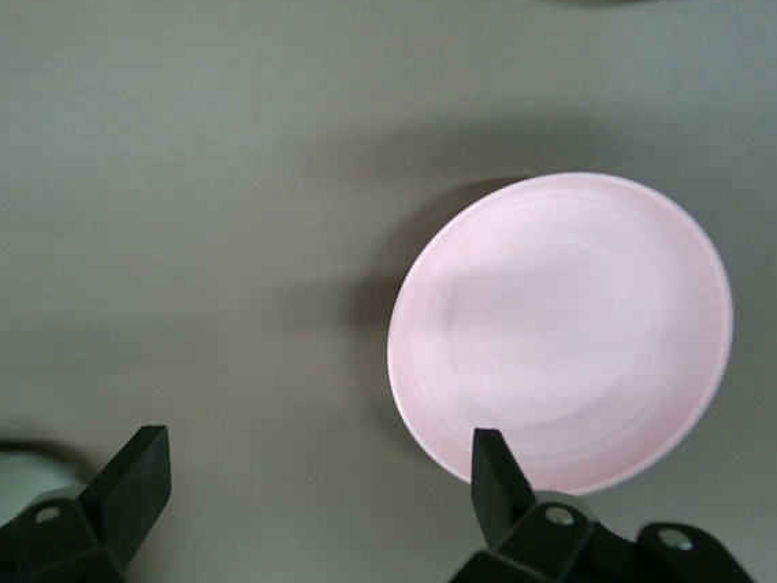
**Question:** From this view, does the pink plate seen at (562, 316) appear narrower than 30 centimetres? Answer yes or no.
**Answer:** yes

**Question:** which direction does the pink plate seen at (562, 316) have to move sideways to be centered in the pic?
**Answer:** left

